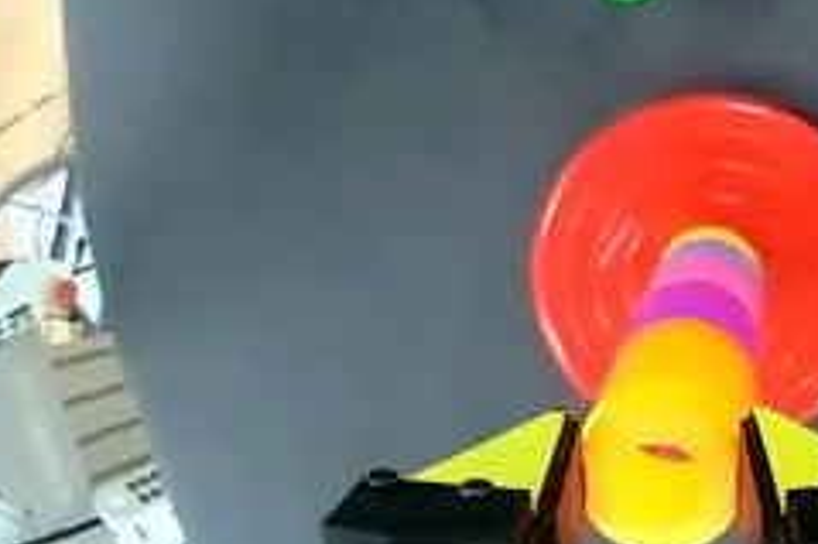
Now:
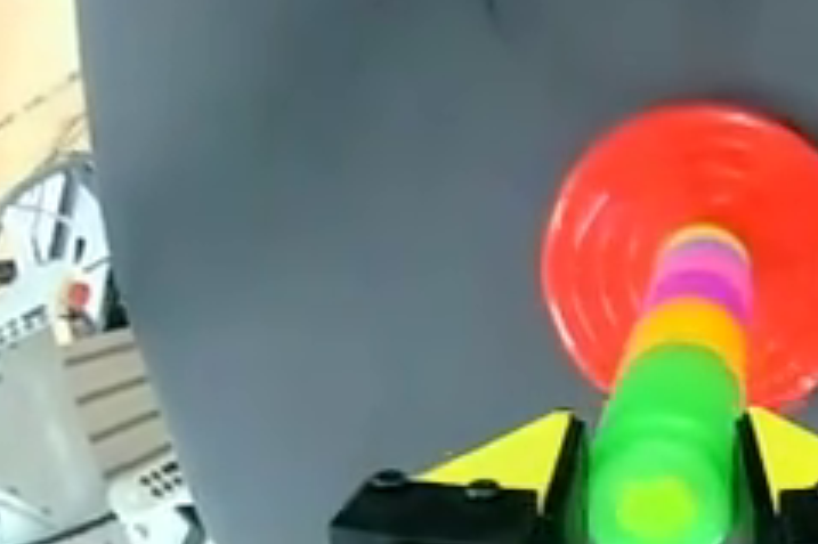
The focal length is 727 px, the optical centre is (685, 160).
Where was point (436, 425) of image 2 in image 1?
[427, 430]
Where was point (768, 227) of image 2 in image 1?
[782, 226]
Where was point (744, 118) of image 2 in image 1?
[758, 110]
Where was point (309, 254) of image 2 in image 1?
[292, 253]
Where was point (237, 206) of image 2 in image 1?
[220, 202]
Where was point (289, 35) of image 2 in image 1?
[274, 22]
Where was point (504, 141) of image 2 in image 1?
[496, 134]
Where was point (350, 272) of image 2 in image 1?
[334, 272]
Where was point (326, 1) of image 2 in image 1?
out of view
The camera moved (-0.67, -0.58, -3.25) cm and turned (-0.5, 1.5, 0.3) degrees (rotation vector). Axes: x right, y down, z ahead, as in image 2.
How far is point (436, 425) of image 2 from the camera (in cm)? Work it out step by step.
Match in image 1: (427, 430)
Lens distortion: too large to triangulate
Depth ≈ 39.7 cm
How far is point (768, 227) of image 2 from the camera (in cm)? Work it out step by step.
Match in image 1: (782, 226)
Lens distortion: small
With the camera's turn undone = (782, 226) rotated by (0.5, -1.5, -0.3) degrees = (763, 219)
Parallax in y = 219 - 227 = -8 px, too small to triangulate
Depth ≈ 36.0 cm
